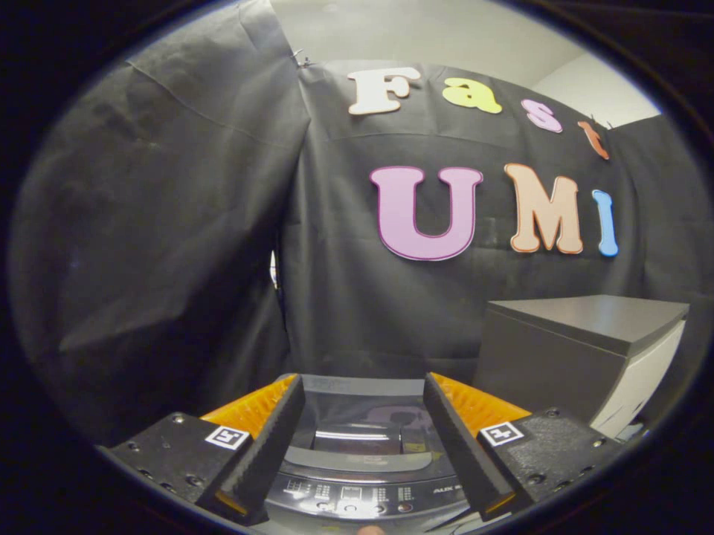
Please determine how far apart the point at column 290, row 284 and the point at column 352, row 223 are. (in millimeters) Tell me briefly.

Close to 262 millimeters.

Depth of the point at column 352, row 223 from the viewer in millimeters? Tell me briefly.

About 684 millimeters.

which one is more distant the point at column 169, row 285 or the point at column 290, row 284
Answer in a sentence.

The point at column 290, row 284 sits farther back.

